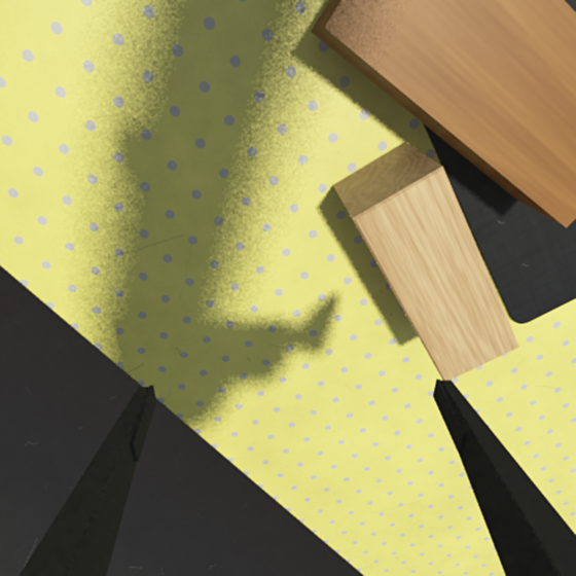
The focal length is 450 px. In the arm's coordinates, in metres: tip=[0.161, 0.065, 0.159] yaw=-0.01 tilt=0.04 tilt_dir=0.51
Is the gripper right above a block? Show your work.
Block: pixel (429, 258)
Spot straight below the gripper: (279, 255)
Gap right in the image ≈ 0.064 m
Gap up in the image ≈ 0.021 m
Image right, in the arm's axes = (cos(yaw), sin(yaw)) = (cos(-0.01), sin(-0.01)) = (1.000, -0.010)
Image up, in the arm's axes = (-sin(yaw), cos(yaw)) = (0.010, 1.000)
Move = gap right · image right + gap up · image up = 0.064 · (1.000, -0.010) + 0.021 · (0.010, 1.000) = (0.064, 0.020) m
Goal = tip + move = (0.161, 0.065) + (0.064, 0.020) = (0.225, 0.085) m
Length of the move = √(0.064² + 0.020²) = 0.067 m
Lined up (within 0.02 m)? 0.067 ≥ 0.02, so no
